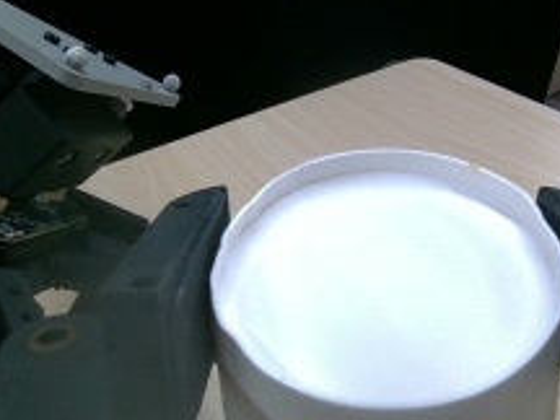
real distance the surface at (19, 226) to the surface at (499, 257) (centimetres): 14.2
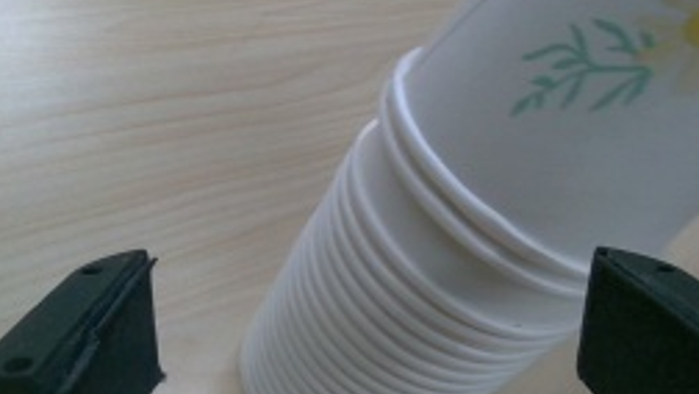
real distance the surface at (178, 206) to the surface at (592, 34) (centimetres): 17.4
